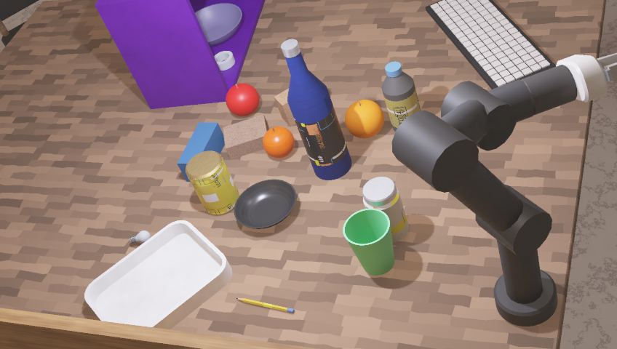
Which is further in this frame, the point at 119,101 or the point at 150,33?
the point at 119,101

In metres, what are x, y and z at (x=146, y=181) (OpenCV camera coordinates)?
(-0.340, 0.015, 1.774)

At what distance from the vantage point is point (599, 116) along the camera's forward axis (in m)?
2.866

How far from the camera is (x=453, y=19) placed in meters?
1.847

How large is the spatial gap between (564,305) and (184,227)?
711 millimetres

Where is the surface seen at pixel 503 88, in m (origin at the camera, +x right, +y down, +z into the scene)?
(0.268, -0.119, 1.164)

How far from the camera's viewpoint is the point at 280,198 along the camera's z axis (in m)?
1.620

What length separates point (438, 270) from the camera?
4.612 feet

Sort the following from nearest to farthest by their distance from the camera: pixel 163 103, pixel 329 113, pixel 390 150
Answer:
pixel 329 113 → pixel 390 150 → pixel 163 103

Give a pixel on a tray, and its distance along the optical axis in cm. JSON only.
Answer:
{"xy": [161, 279], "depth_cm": 156.0}

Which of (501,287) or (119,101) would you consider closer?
(501,287)

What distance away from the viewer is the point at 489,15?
1821 millimetres

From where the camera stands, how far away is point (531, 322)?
1.273 metres

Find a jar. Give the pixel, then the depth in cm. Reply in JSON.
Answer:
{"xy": [388, 203], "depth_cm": 140.7}

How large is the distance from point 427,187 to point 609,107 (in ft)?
5.208

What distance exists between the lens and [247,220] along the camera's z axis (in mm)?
1596

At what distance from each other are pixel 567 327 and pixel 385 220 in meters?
1.166

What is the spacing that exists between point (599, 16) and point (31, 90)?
1.372 meters

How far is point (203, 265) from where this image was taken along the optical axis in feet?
5.106
